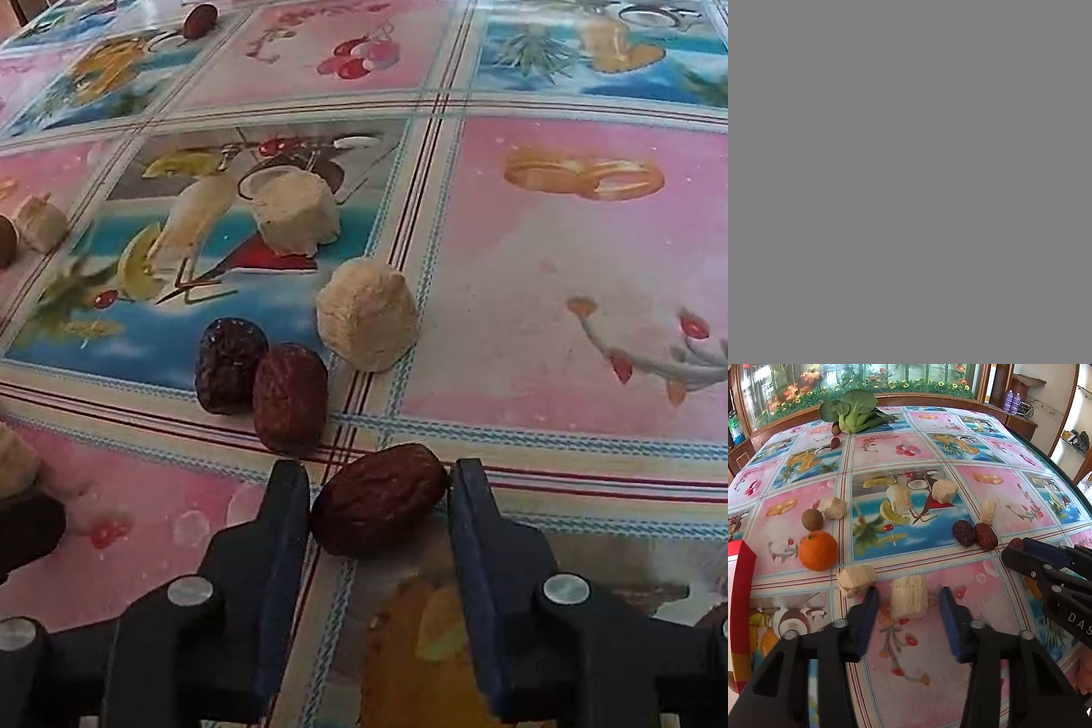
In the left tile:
Looking at the picture, what's the actual width of the red date seen at [380, 508]? A rough figure will do. Say it as you would aloud. Two centimetres
Give an estimate of the overall length of the red date seen at [380, 508]. A rough figure will do. Say it as you would aloud. Three centimetres
Is the red date seen at [380, 508] nearer to the camera than the fruit-print tablecloth seen at [628, 268], or the other way round? The red date
Distance of the fruit-print tablecloth seen at [628, 268] relative to the red date seen at [380, 508]? A rough figure will do. Say it as you would aloud. Ten centimetres
